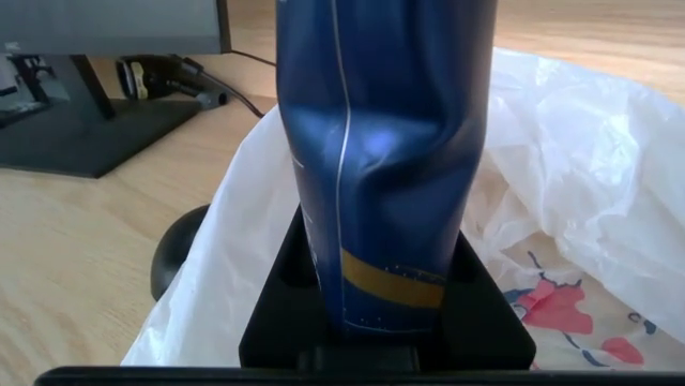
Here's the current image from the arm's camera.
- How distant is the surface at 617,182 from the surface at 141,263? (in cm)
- 30.2 cm
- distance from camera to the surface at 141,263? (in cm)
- 25.6 cm
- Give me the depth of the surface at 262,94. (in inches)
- 19.0 in
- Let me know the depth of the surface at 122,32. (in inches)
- 13.1 in
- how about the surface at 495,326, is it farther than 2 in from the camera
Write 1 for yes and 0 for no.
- 1
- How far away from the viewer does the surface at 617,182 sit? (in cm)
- 18.2 cm
